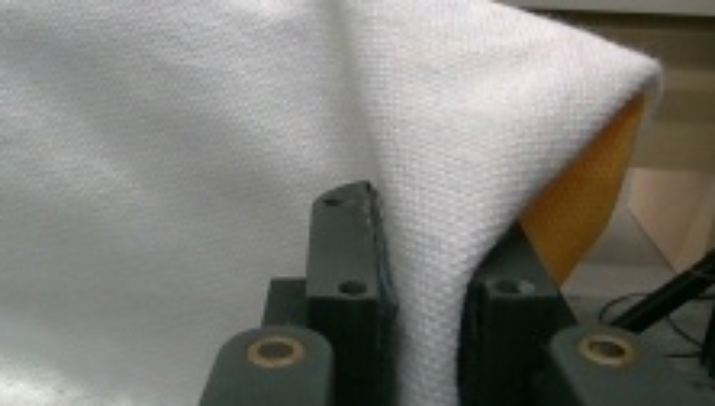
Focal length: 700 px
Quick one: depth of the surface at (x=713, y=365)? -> The surface at (x=713, y=365) sits about 146.6 cm away.
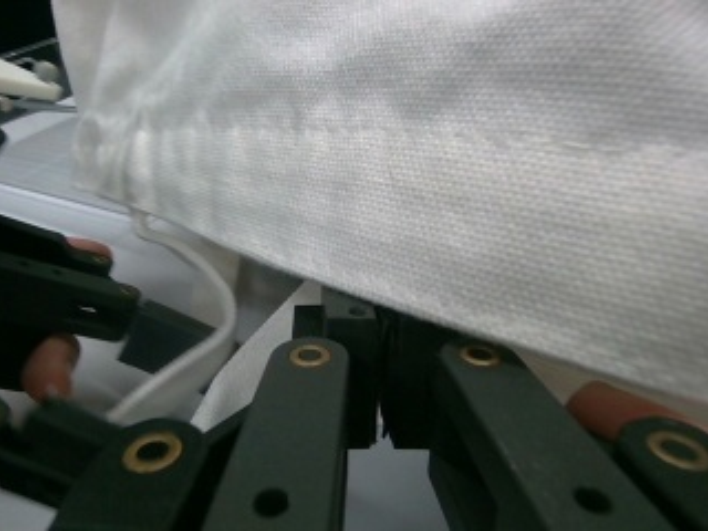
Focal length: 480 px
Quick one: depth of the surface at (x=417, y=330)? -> The surface at (x=417, y=330) sits about 8.2 cm away.
